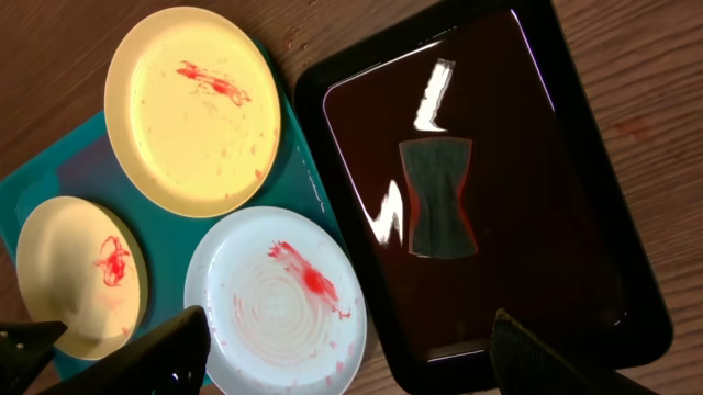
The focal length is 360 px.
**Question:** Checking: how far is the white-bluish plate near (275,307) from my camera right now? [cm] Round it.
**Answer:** 33 centimetres

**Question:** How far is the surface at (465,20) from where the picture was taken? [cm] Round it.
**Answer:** 27 centimetres

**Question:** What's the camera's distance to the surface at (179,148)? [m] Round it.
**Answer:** 0.35 metres

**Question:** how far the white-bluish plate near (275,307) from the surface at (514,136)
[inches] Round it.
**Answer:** 10 inches

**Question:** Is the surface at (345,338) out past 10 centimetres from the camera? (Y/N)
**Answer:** Y

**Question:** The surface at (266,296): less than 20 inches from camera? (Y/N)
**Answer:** Y

